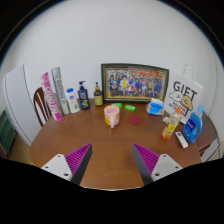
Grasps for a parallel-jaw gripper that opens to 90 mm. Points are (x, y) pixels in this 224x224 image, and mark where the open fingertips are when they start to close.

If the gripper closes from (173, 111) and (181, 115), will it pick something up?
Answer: Yes

